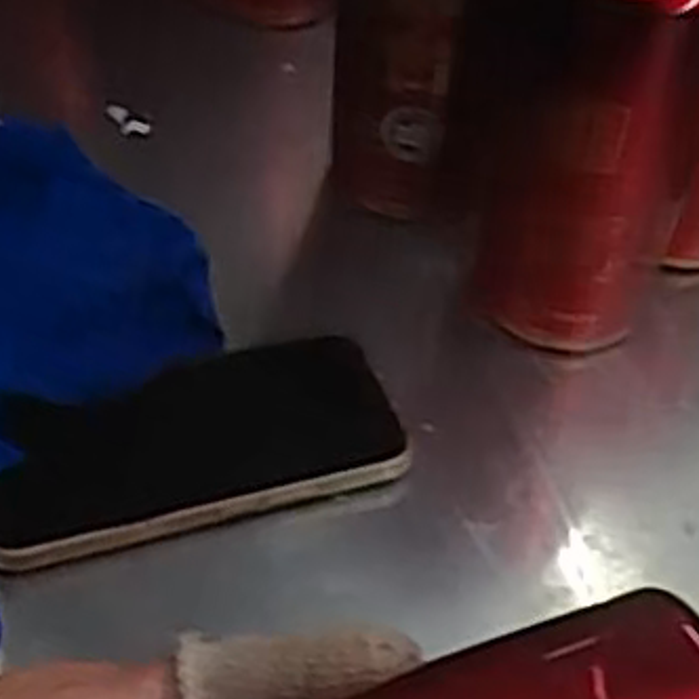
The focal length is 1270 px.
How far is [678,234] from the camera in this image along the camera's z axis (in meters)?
0.58

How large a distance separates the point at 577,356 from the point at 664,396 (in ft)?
0.14

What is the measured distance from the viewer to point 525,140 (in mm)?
514

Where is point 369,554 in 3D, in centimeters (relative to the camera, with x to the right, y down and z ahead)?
(0.8, 7.7, 47.2)

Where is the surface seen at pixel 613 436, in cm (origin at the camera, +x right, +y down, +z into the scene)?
(11.1, 3.7, 52.3)

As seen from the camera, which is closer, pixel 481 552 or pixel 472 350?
pixel 481 552

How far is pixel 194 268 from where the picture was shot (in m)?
0.53

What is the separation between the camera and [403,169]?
576 mm

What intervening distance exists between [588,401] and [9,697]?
0.959 feet

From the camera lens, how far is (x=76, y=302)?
51.2cm

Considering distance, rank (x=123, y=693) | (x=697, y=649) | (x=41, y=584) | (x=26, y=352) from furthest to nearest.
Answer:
1. (x=26, y=352)
2. (x=41, y=584)
3. (x=123, y=693)
4. (x=697, y=649)

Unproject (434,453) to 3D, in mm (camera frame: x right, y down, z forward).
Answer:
(35, 42, 510)

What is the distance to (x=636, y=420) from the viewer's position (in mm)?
524

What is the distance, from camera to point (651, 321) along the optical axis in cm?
55.7

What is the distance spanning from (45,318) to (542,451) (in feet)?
0.66

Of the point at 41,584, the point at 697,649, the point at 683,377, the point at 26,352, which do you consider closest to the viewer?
the point at 697,649

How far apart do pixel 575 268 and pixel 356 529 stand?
14.1 cm

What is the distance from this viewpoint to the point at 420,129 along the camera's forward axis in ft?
1.83

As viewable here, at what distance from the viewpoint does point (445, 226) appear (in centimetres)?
56.7

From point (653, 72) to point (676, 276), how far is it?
0.422 feet

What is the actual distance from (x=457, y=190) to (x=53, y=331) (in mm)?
182

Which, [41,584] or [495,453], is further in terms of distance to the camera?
[495,453]
